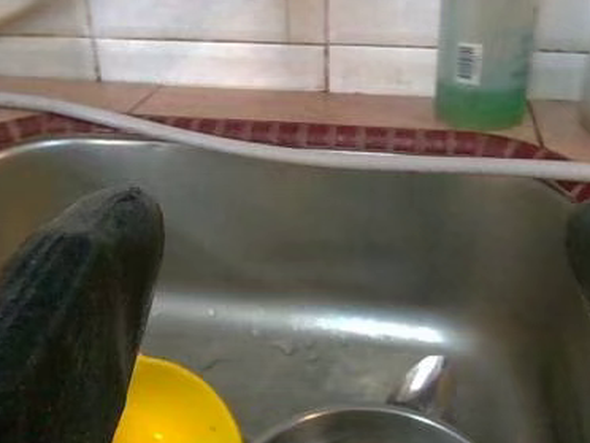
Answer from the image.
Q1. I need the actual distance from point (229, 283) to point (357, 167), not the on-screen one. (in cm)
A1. 14.5 centimetres

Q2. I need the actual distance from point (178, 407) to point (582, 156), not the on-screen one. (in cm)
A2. 28.0 centimetres

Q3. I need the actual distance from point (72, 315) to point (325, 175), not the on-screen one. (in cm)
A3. 34.8 centimetres

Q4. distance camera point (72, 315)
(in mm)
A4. 69 millimetres

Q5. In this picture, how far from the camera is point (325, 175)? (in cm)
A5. 41.2 centimetres

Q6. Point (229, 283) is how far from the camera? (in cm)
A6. 48.2 centimetres

